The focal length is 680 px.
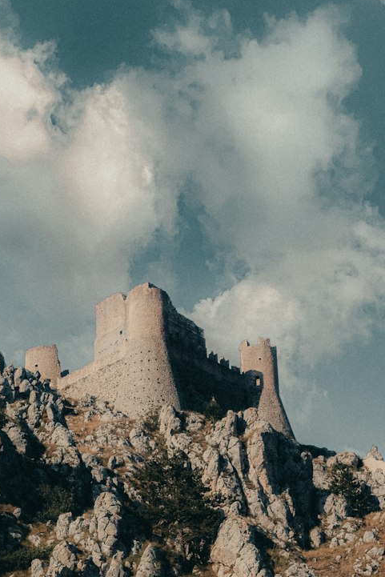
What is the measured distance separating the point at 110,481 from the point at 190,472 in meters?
6.05

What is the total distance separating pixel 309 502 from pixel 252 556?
2463 centimetres

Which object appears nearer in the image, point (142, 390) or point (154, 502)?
point (154, 502)

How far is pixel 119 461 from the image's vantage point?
54.8m

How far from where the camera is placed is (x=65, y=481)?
48.5 meters

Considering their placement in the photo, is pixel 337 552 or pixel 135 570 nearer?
pixel 135 570

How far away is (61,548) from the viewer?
39.1 meters

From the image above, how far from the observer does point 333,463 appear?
224 ft

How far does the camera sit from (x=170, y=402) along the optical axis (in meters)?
75.0

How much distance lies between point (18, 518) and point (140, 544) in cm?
813

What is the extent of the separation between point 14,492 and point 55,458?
18.1ft

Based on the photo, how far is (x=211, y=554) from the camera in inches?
1655

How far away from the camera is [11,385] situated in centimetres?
6299

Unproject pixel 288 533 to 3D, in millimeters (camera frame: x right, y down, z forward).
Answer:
(7454, 19382, 52507)

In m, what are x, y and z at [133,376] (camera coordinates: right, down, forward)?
(-6.88, 10.45, 77.20)

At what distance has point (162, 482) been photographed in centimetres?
4813

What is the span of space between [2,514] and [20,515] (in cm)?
116

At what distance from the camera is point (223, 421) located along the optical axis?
6490 cm

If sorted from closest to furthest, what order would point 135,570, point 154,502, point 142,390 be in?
point 135,570
point 154,502
point 142,390

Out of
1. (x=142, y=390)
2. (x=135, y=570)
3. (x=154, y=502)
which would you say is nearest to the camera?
(x=135, y=570)

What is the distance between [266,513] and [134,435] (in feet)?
47.8

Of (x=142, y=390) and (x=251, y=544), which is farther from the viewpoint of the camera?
(x=142, y=390)

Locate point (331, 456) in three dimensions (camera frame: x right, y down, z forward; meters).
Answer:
(15.02, 18.59, 73.61)
